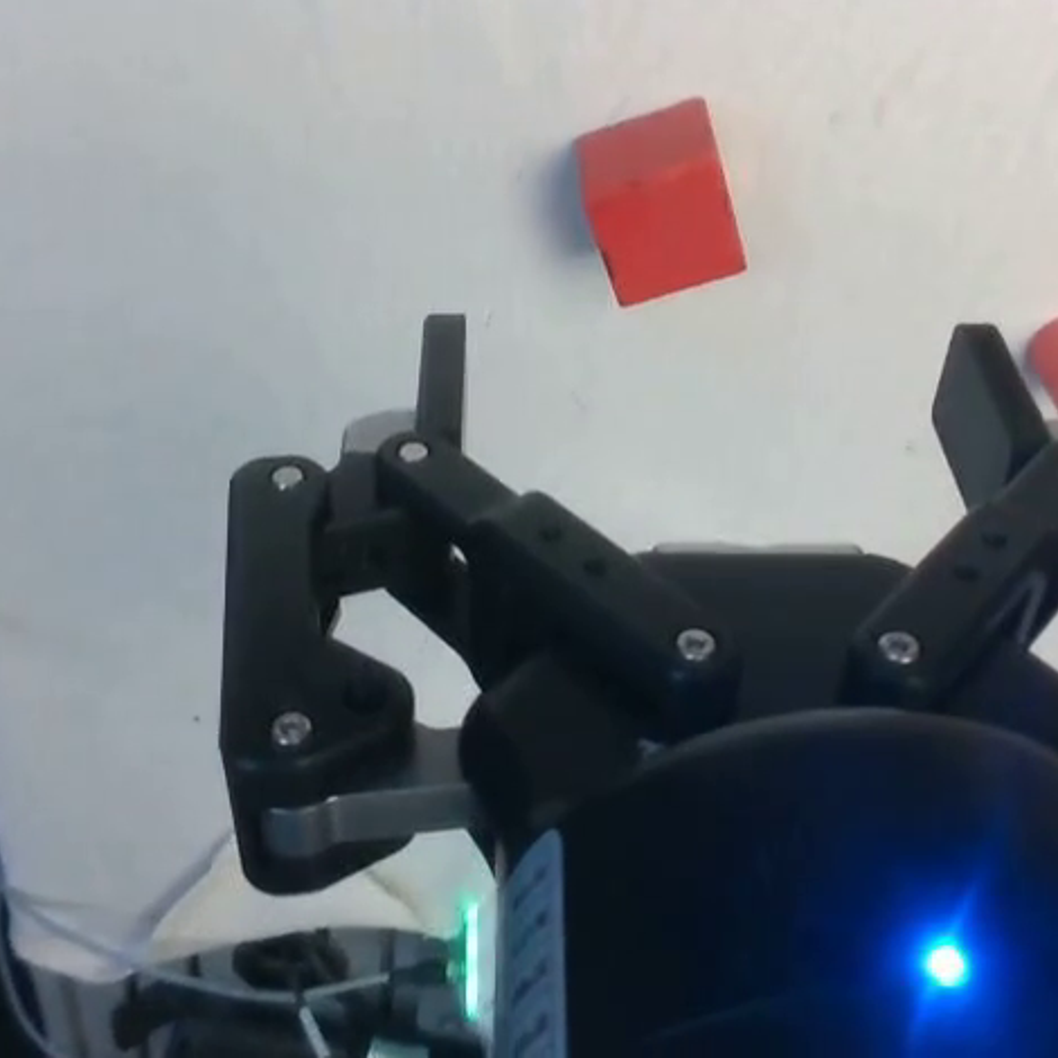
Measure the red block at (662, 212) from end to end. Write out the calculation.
Real span ≈ 6.4 cm
Opposite edges: (634, 121), (685, 286)
Span in pixels = √((685 - 634)² + (286 - 121)²) = 173 px
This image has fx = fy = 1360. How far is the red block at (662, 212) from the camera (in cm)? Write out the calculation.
Depth = focal length × real span / span in pixels = 1360 × 6.4 / 173 = 50.3 cm
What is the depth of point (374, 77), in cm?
50.2
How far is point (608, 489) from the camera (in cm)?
62.4
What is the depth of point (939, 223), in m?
0.542
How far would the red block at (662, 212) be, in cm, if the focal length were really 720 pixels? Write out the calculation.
Depth = focal length × real span / span in pixels = 720 × 6.4 / 173 = 26.6 cm
